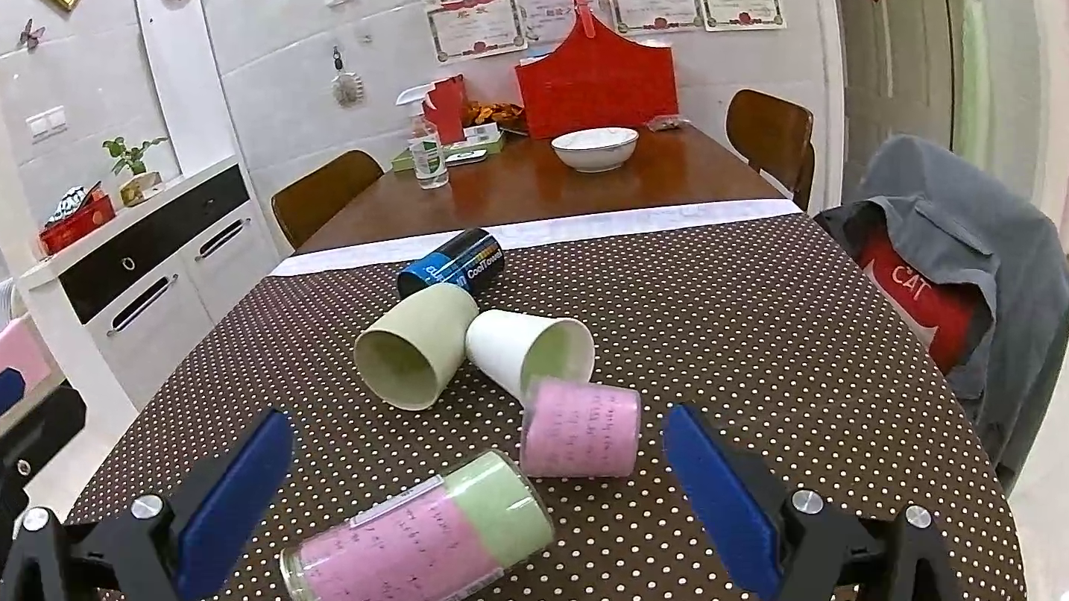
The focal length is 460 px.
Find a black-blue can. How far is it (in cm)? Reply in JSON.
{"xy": [451, 264], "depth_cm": 47.0}
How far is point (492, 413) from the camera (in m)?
0.351
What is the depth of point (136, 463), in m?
0.352
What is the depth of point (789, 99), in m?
1.146
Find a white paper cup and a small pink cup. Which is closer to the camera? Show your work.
White paper cup: at (531, 350), depth ≈ 31.6 cm
Small pink cup: at (581, 430), depth ≈ 25.3 cm
Depths: 25.3 < 31.6
Answer: small pink cup
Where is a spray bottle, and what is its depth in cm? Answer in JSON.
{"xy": [426, 147], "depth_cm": 92.7}
